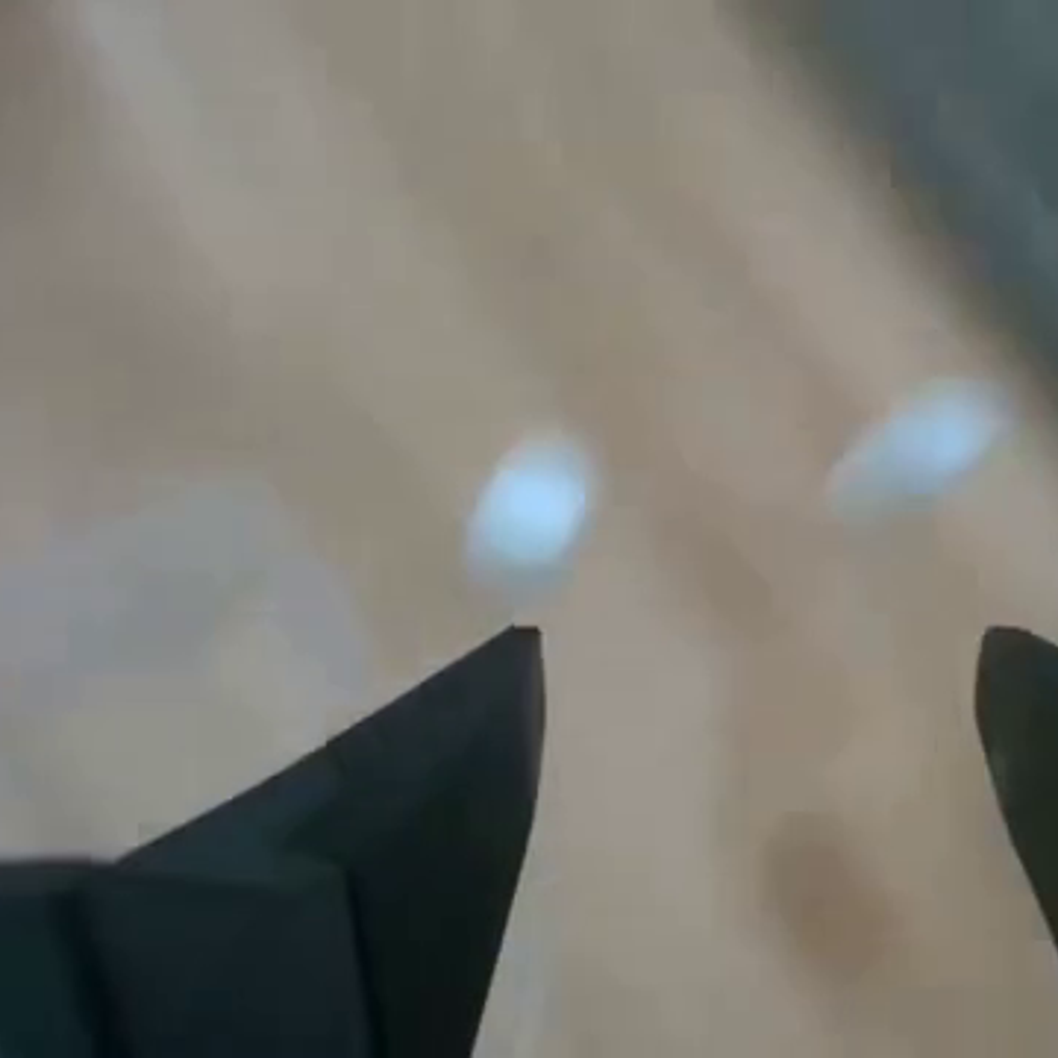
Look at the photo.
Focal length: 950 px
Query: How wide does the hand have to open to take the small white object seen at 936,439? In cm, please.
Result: approximately 5.0 centimeters
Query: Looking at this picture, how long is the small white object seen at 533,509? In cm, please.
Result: approximately 7.9 centimeters
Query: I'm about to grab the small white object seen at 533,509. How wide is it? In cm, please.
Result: approximately 4.7 centimeters
